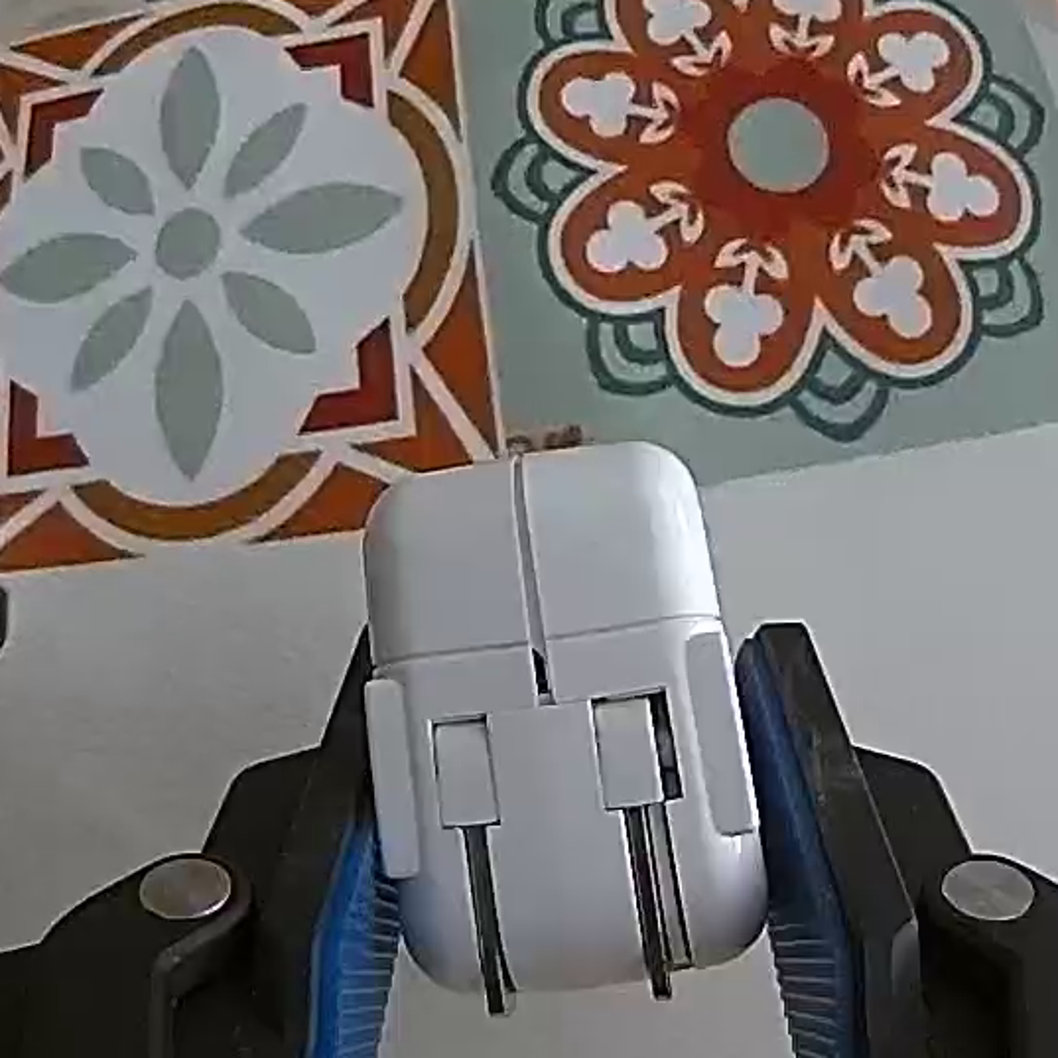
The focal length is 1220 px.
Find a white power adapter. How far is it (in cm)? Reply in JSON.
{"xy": [558, 759], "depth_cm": 8.7}
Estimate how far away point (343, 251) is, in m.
0.180
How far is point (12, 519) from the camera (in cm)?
16.8
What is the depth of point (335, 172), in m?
0.185
